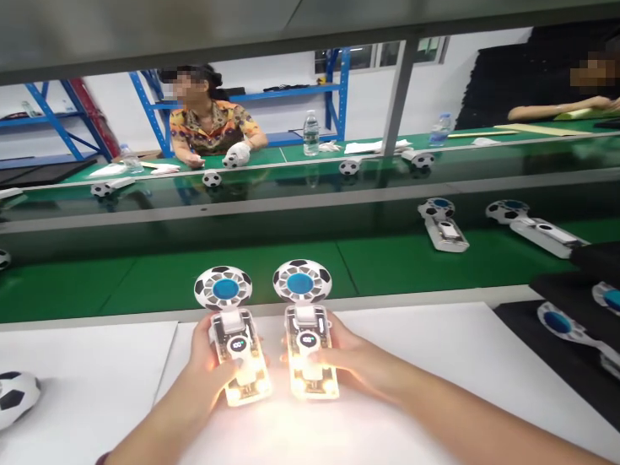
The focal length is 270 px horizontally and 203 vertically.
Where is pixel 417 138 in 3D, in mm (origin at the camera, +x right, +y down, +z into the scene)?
(481, -570, 1294)

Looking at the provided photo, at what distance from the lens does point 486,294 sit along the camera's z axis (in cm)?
44.4

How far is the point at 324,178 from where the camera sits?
1.35m

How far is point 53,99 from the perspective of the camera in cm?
233.3

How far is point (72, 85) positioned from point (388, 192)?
3.84 m

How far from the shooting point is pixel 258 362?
28.0 centimetres

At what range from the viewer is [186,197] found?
3573 mm

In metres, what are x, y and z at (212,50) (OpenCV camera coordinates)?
(-0.330, -0.822, 0.817)

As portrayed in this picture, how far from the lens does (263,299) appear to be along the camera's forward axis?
420 millimetres

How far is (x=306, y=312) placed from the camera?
0.30 meters

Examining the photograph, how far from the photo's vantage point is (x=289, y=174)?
4.069ft

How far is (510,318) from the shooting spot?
389mm

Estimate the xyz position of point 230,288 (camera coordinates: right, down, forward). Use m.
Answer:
(-0.086, 0.080, 0.278)
